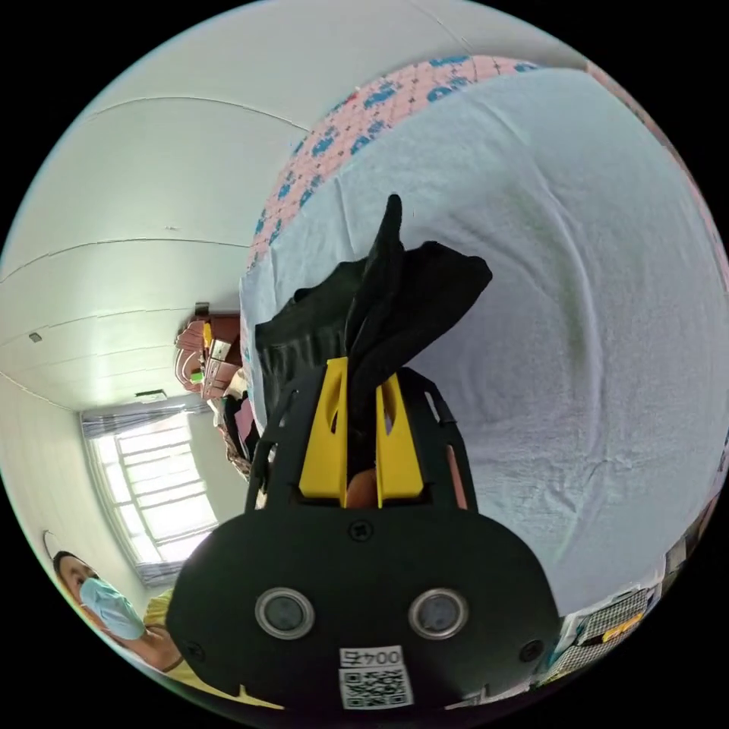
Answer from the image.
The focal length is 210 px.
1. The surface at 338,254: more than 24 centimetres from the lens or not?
Yes.
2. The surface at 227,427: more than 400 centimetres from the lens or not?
No.
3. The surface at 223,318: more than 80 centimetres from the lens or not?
Yes.
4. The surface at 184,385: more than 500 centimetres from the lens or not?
No.
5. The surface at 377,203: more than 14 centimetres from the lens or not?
Yes.
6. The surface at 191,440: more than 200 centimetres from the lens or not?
Yes.
